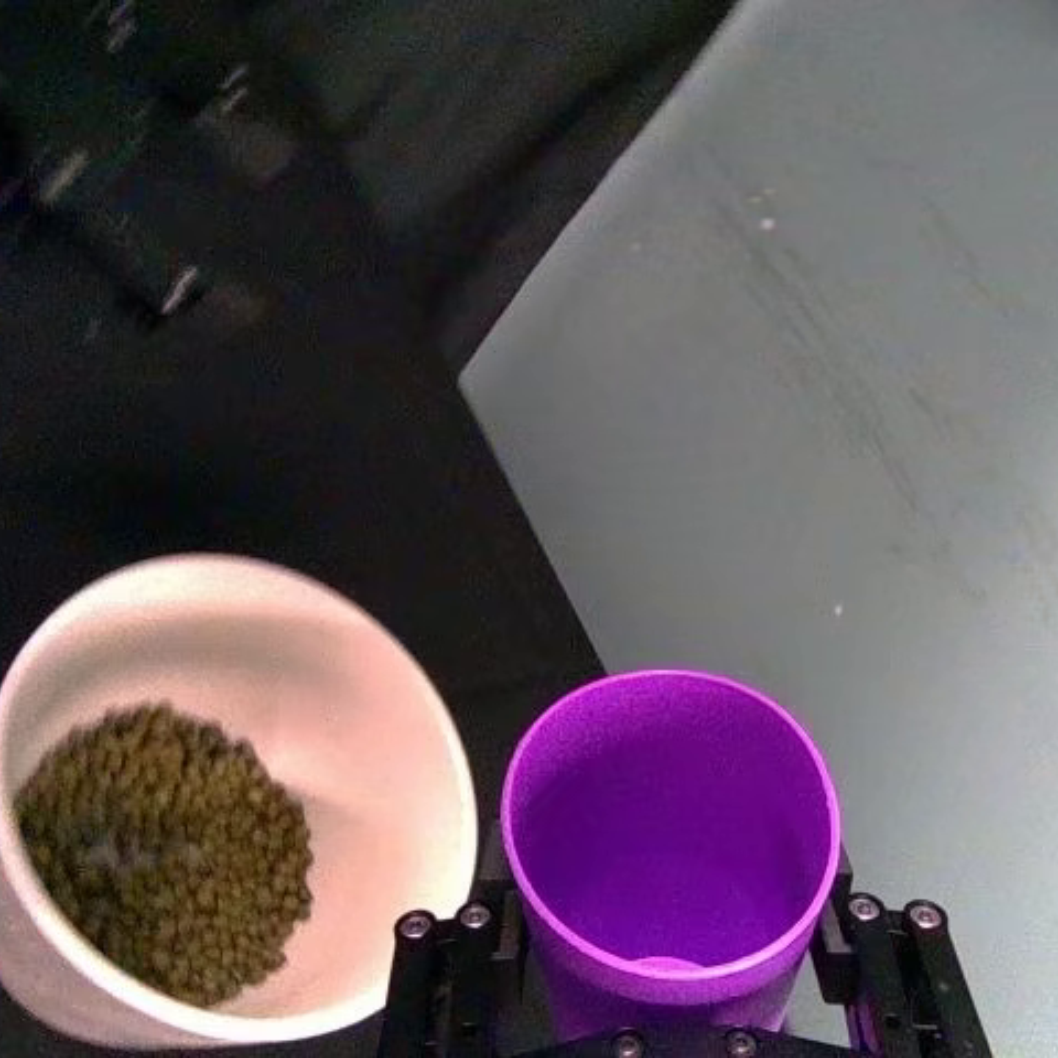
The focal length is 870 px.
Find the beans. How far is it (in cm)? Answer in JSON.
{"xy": [162, 849], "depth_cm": 25.7}
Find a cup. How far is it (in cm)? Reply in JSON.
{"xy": [668, 827], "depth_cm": 16.7}
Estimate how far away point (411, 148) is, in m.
0.819
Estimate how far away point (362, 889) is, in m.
0.270
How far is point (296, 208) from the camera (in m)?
0.568
